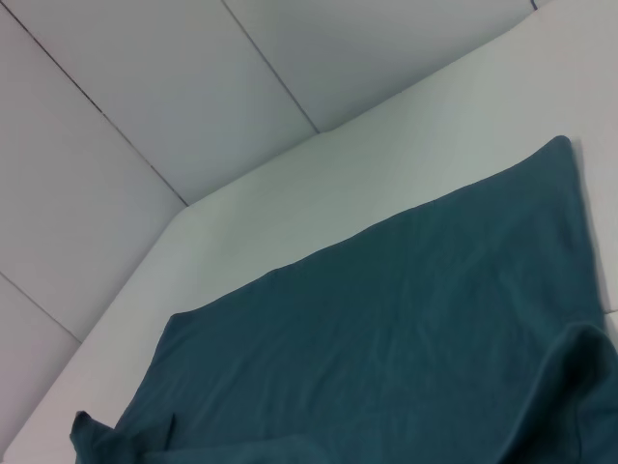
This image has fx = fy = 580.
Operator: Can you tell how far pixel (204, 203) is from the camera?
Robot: 1.160 metres
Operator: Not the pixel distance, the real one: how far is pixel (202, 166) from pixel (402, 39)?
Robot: 0.482 metres
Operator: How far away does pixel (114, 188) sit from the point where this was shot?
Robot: 1.114 metres
